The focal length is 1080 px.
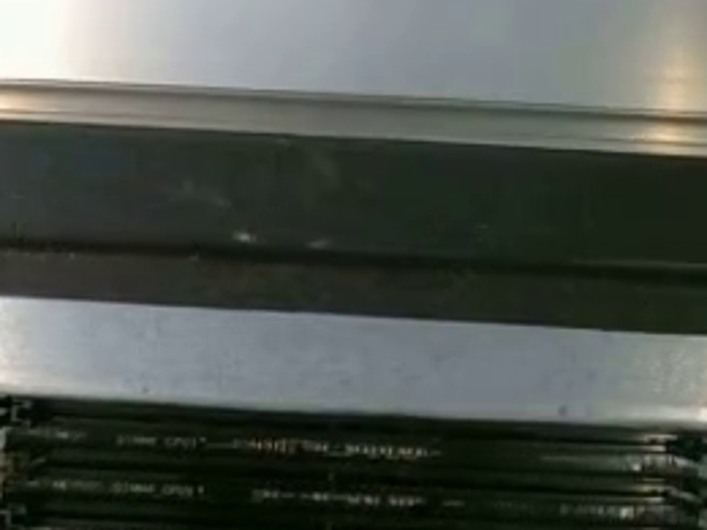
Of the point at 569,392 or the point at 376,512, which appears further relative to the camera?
the point at 376,512

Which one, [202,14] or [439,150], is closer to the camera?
[439,150]

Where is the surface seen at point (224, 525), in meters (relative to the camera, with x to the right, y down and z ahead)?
(-0.026, 0.052, 0.215)

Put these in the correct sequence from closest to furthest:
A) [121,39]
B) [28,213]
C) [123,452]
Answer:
[28,213], [123,452], [121,39]

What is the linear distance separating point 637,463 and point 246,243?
0.171 m

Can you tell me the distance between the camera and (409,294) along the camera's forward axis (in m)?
0.073

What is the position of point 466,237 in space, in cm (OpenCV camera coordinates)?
(0.7, -0.2, 7.3)

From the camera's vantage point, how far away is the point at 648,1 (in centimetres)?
25.8

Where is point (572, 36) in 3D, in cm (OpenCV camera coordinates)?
(5.0, -5.3, 25.6)

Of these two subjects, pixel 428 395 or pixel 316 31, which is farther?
pixel 316 31

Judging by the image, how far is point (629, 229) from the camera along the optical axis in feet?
0.242

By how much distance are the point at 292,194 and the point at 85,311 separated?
16mm

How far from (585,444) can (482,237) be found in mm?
160

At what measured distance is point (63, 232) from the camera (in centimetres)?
7.0

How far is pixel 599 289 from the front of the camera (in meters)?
0.075

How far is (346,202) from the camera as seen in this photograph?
0.235 ft

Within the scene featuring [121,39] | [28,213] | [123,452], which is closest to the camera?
[28,213]

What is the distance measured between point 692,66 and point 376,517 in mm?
127

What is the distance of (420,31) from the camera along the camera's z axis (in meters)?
0.252

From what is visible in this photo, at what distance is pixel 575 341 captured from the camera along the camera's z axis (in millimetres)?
74

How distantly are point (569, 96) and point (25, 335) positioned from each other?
20.1 centimetres

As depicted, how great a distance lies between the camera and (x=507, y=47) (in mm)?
254
